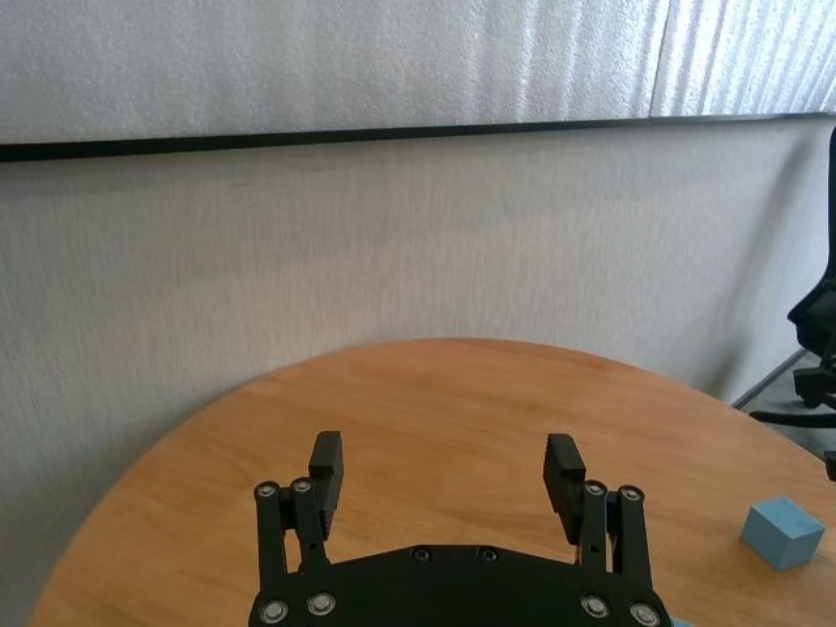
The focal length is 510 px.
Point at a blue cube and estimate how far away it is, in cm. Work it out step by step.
Pixel: (779, 529)
Endpoints: (762, 557), (800, 507)
Span in the image = sqrt((800 - 762)^2 + (557 - 507)^2) = 63 px
Physical span: about 4.2 cm
Depth = focal length * physical span / span in the image = 510 * 4.2 / 63 = 34.0 cm
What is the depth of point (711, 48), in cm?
87.4
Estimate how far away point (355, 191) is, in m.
0.556
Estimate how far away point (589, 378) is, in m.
0.558
